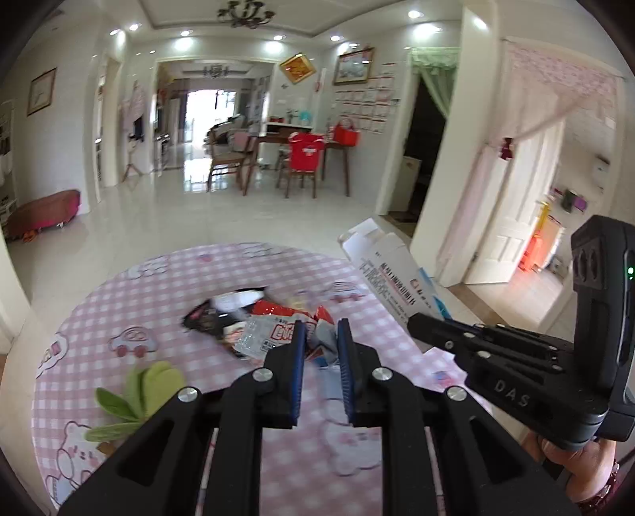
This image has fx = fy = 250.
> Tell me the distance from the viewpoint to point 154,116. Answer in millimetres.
2822
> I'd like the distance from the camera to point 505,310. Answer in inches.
62.4
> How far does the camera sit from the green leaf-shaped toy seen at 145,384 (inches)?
6.3
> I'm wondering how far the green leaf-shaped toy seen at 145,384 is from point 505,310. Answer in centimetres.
226.3
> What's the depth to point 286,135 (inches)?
110.9
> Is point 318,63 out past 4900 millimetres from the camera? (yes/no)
No.
